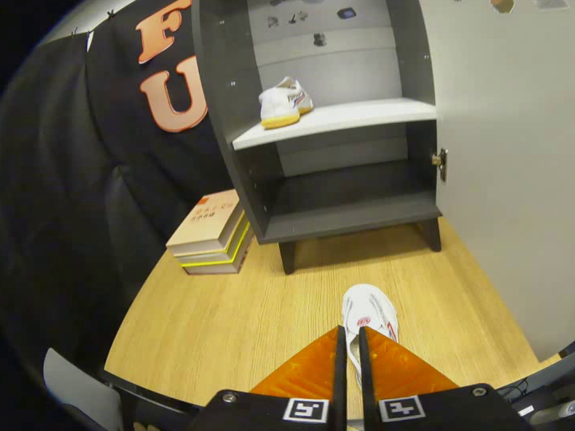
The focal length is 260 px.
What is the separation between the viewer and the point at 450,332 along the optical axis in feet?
1.021

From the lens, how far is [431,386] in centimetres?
6.0

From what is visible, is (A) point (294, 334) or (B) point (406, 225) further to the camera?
(B) point (406, 225)

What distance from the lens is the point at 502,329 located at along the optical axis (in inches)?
10.48

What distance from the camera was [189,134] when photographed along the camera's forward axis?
0.796 metres

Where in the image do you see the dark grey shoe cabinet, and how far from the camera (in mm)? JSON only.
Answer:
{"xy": [232, 68], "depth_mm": 401}

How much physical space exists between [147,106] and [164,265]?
24.05 inches

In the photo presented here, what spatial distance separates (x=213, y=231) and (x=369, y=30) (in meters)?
0.661

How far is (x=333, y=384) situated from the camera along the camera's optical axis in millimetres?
75

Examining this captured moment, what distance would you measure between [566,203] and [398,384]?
0.186 m

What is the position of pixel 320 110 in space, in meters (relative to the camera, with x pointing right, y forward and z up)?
(0.059, 0.507, 0.253)

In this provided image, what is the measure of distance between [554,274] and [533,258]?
0.034m

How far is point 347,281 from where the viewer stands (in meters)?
0.487

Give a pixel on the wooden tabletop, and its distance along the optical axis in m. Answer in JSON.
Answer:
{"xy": [212, 323], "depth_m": 0.470}

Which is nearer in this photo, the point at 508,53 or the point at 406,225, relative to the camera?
the point at 508,53

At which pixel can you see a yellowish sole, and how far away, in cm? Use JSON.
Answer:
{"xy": [282, 121], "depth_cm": 39.1}

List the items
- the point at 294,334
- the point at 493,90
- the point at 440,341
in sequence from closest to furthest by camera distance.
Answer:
the point at 493,90 → the point at 440,341 → the point at 294,334

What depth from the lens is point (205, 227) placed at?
0.609 m

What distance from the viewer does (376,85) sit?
54.3cm

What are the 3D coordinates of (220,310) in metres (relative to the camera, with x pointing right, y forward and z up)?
(-0.149, 0.501, -0.219)
